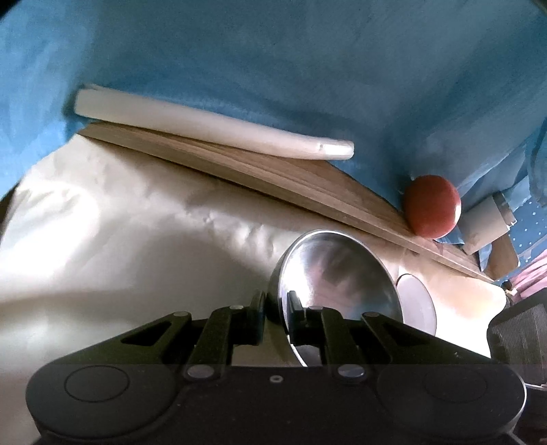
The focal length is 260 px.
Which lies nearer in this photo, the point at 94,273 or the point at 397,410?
the point at 397,410

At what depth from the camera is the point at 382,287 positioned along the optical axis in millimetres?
195

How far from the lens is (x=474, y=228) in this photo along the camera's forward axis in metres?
0.313

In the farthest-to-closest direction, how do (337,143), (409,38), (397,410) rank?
1. (337,143)
2. (409,38)
3. (397,410)

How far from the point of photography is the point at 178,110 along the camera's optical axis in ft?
0.471

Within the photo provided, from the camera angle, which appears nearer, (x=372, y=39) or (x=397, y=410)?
(x=397, y=410)

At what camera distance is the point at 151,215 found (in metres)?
0.189

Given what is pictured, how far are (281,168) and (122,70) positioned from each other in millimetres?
141

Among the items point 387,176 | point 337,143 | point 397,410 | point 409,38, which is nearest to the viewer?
point 397,410

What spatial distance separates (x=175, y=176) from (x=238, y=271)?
0.095 m

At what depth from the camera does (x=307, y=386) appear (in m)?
0.053

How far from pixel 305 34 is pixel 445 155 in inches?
7.61

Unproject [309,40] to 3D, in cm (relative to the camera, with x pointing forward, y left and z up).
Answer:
(14.4, -2.4, 13.9)

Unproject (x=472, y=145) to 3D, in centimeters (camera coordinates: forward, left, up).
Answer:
(19.9, -20.8, 9.4)

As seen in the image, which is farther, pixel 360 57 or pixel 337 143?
pixel 337 143

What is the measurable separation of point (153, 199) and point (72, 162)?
77 mm

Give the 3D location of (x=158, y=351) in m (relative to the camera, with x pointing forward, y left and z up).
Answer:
(0.065, 0.035, -0.035)

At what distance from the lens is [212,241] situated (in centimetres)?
20.6

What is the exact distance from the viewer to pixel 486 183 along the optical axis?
28.3 cm

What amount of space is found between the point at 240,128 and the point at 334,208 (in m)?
0.099

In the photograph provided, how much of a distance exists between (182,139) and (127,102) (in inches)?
1.90

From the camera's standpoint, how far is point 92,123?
0.411 feet

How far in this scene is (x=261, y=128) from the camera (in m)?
0.174
